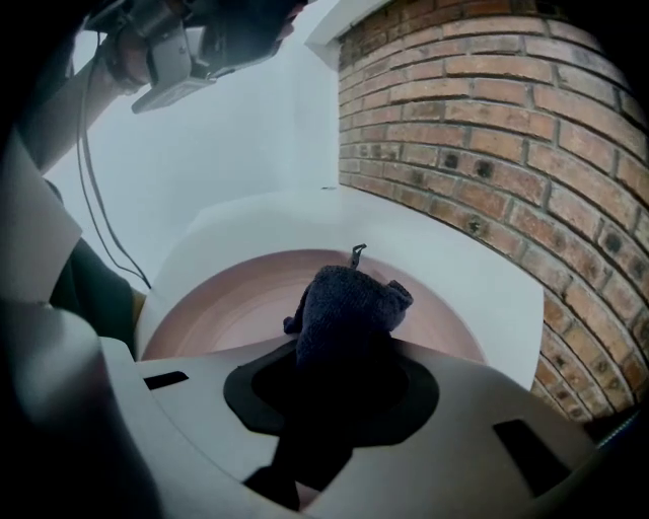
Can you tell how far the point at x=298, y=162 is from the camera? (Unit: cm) Around 58.1 cm.
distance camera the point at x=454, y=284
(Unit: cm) Around 16.8 cm.
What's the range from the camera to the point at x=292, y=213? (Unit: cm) Around 36.9 cm.
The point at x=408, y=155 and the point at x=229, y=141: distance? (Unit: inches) Around 24.6 in.
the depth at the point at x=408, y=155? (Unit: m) Around 0.351 m.
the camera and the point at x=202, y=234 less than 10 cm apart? No.
